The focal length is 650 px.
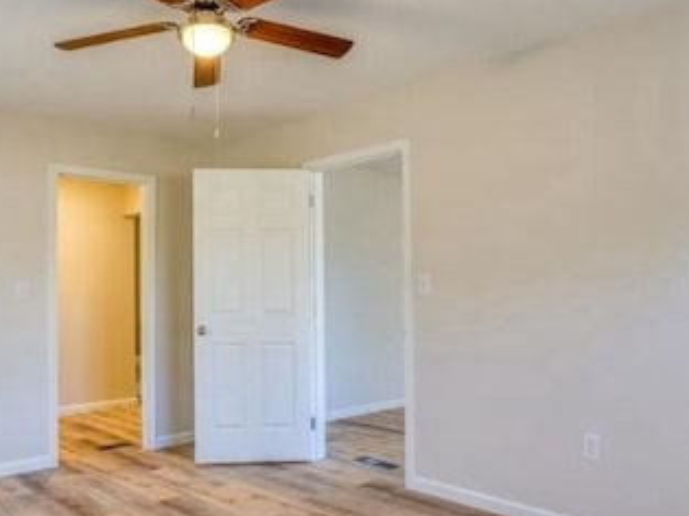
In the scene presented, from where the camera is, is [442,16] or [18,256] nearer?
[442,16]

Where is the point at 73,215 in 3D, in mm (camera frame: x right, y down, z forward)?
(-2618, -412, 6003)

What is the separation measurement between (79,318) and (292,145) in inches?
114

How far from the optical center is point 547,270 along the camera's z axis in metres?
3.35

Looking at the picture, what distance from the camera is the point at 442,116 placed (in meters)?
3.78

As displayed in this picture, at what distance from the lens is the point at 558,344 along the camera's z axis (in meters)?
3.30

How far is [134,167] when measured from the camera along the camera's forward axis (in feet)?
15.4

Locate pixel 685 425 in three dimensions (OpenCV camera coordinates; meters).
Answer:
(1.40, 0.70, 2.91)

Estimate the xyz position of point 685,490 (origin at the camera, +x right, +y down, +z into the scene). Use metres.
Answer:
(1.39, 0.97, 2.90)

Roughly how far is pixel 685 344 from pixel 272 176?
2.67 metres

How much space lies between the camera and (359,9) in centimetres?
282

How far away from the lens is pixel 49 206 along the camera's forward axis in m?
4.18

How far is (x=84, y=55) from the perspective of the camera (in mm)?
3128

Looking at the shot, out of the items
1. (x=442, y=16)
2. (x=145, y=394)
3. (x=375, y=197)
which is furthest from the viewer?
(x=375, y=197)

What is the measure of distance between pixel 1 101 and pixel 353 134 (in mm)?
2204

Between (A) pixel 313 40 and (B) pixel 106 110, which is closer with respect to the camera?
(A) pixel 313 40

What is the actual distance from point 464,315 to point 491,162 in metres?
0.83

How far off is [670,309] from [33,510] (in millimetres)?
3251

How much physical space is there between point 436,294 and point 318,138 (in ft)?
4.67

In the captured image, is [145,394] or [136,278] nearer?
[145,394]

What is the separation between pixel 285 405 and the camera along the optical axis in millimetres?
4485

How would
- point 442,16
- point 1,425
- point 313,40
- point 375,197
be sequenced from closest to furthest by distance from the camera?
point 313,40
point 442,16
point 1,425
point 375,197

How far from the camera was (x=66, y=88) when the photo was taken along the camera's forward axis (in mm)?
3610
